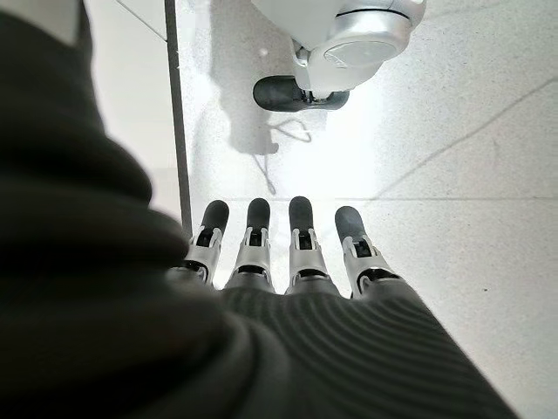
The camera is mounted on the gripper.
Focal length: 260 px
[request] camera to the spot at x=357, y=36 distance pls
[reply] I'd estimate 0.206 m.
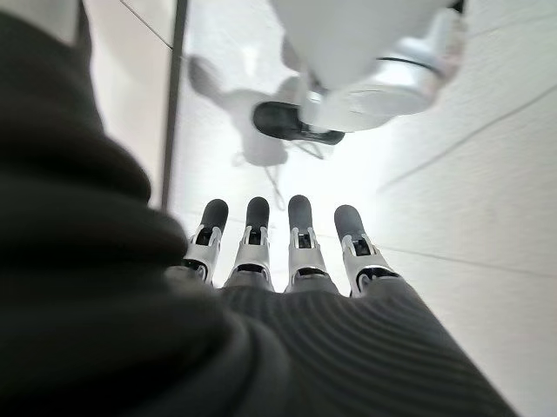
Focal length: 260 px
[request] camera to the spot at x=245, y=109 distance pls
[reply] I'd estimate 0.510 m.
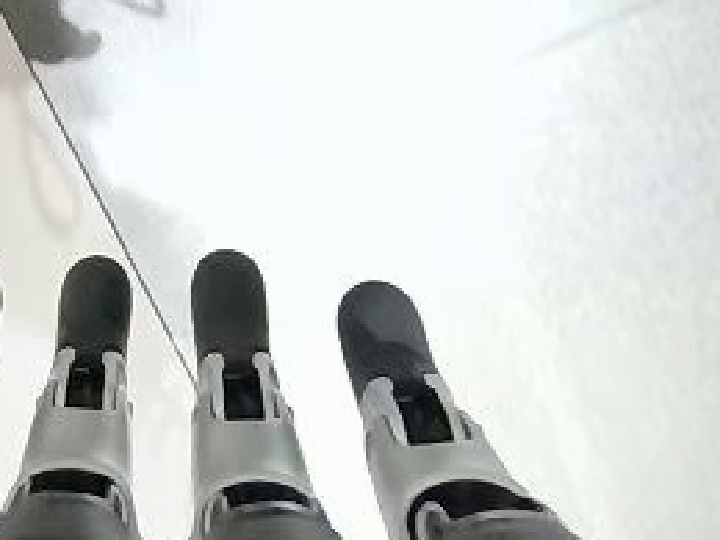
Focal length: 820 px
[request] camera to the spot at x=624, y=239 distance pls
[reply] I'd estimate 0.676 m.
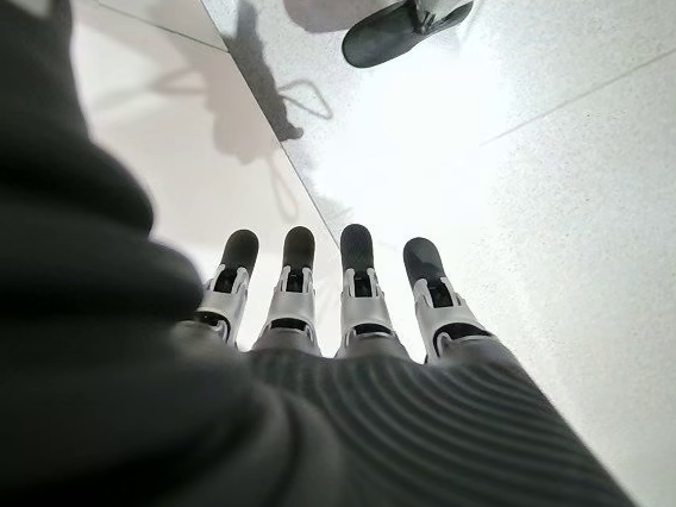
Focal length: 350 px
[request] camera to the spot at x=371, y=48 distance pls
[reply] I'd estimate 0.503 m.
